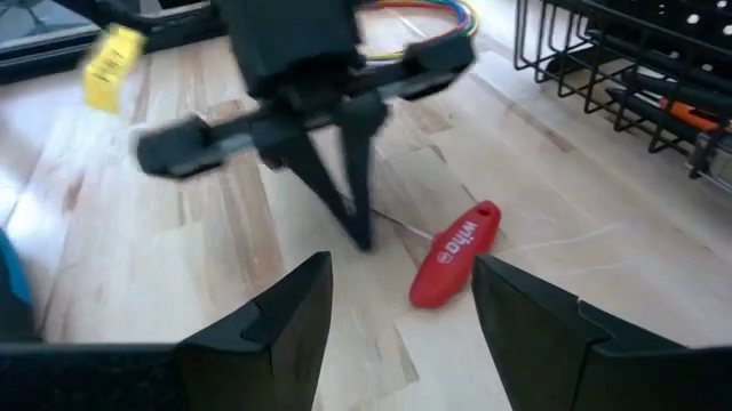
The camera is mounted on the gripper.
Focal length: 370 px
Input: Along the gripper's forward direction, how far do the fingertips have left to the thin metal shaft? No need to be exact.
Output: I'd say 11 cm.
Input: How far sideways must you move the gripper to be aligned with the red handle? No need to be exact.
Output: 3 cm to the right, roughly.
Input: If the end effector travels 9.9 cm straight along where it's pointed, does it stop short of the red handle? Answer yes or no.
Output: no
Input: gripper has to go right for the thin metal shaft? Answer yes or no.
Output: yes
